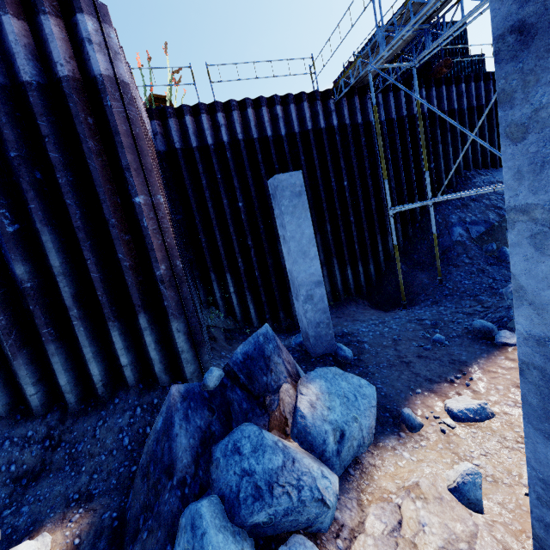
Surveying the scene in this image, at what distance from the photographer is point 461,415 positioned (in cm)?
409

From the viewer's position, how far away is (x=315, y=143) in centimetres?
979

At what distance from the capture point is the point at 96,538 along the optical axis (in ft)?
11.1

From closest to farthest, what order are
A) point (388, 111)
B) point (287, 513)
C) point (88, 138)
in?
point (287, 513), point (88, 138), point (388, 111)

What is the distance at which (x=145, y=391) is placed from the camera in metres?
5.12

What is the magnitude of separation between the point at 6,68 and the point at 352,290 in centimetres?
1036

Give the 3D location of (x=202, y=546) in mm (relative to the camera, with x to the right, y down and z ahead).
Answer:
(-593, 2215, 2246)

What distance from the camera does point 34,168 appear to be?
14.5 feet

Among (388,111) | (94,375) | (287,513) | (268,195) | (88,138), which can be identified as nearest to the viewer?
(287,513)

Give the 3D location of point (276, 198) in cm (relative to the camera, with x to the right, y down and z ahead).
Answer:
(3, -167, 604)

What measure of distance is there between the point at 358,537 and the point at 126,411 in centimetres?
403

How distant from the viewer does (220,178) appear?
29.3ft

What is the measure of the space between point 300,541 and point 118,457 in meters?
3.48

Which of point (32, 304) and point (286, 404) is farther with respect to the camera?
point (32, 304)

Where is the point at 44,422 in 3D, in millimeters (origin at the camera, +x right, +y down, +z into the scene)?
(-3897, 2489, 4645)

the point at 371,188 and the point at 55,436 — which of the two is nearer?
the point at 55,436

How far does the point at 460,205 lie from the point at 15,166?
1320 cm

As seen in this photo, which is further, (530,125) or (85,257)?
(85,257)

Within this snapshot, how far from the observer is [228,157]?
29.3 feet

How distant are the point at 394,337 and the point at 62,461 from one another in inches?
273

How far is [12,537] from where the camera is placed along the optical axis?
11.7ft

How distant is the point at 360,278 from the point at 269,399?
786 centimetres

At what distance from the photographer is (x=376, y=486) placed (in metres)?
3.19
